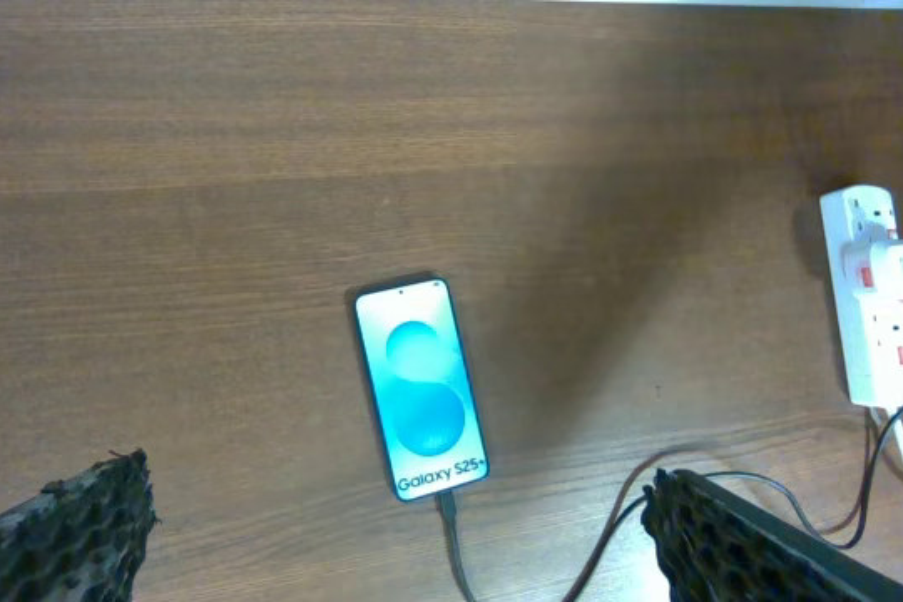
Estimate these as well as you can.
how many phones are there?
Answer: there is one phone.
How much farther forward along the gripper's pointing direction is the port at [447, 497] than the fingertips in centimeters?
Answer: Approx. 23.6 centimetres.
how much left or right till im lined up with the port at [447, 497]
Answer in centimeters.
Answer: 2.8 centimetres right.
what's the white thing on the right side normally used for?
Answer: plugging in several electrical devices
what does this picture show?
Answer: a phone with a lit screen lies on a brown wood-grain surface with a cable plugged into it, with a white power strip on the right and two dark textured gripper fingers at the bottom corners.
